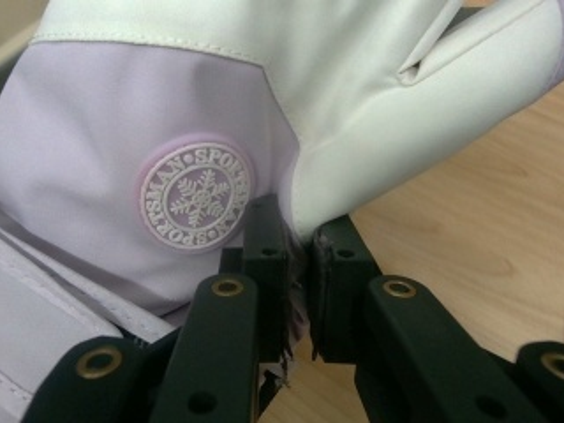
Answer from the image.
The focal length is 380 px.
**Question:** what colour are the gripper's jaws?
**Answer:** black or very dark green

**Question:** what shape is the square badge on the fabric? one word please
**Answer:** round

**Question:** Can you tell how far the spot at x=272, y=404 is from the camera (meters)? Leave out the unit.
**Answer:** 0.188

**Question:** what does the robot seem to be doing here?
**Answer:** it seems to be gripping a white and lilac glove to pick it up or move it.

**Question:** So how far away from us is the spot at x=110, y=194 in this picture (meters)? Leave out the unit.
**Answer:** 0.077

